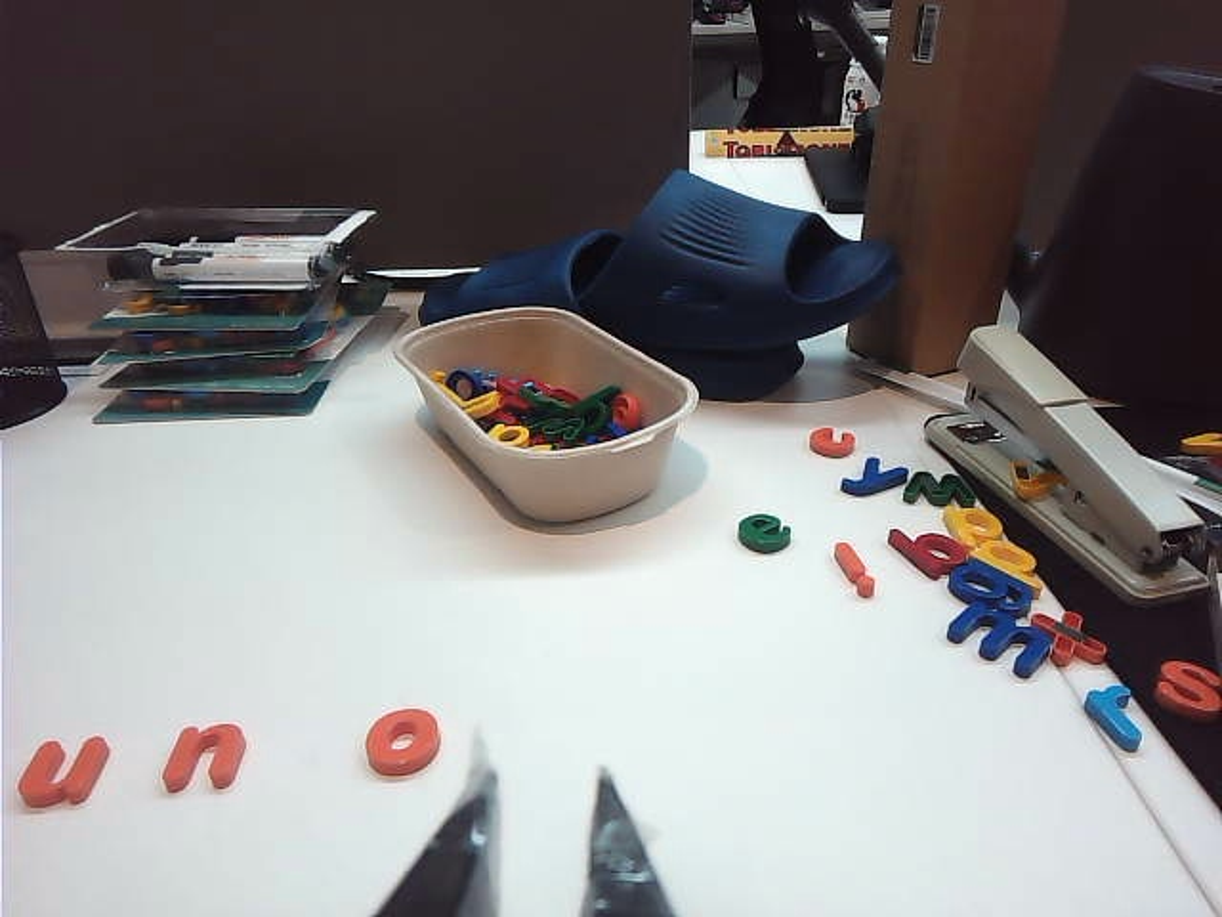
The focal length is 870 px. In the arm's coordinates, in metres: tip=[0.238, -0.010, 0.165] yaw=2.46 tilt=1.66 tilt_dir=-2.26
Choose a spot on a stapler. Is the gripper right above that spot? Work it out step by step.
Stapler: pixel (1079, 455)
Where the gripper would land: below the image
Error right in the image ≈ 0.200 m
Error up in the image ≈ 0.271 m
Image right, in the arm's axes = (cos(yaw), sin(yaw)) = (cos(2.46), sin(2.46)) = (-0.777, 0.630)
Image up, in the arm's axes = (-sin(yaw), cos(yaw)) = (-0.630, -0.777)
Move = error right * image right + error up * image up = 0.200 * (-0.777, 0.630) + 0.271 * (-0.630, -0.777) = (-0.326, -0.085) m
New position = tip + move = (0.238, -0.010) + (-0.326, -0.085) = (-0.088, -0.095) m
Distance to move = sqrt((-0.326)^2 + (-0.085)^2) = 0.337 m
Lined up (within 0.02 m)? 0.337 >= 0.02, so no
